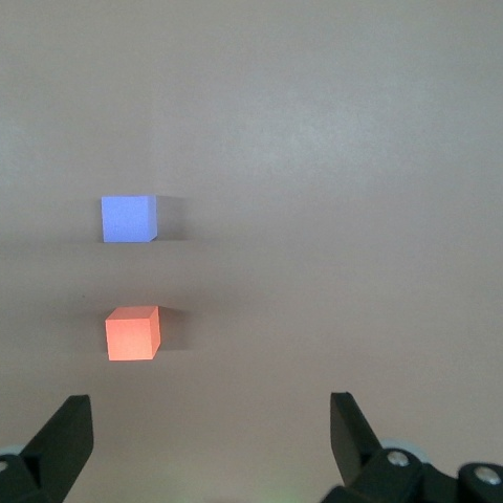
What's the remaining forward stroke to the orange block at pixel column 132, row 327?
Something like 0.384 m.
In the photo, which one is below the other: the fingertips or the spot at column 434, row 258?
The fingertips appear below the spot at column 434, row 258 in the photo.
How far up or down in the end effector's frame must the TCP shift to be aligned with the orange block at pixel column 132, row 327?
You'd move 0.087 m down.
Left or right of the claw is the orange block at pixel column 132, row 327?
From what I can see, left.
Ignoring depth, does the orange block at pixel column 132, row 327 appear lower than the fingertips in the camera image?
No.
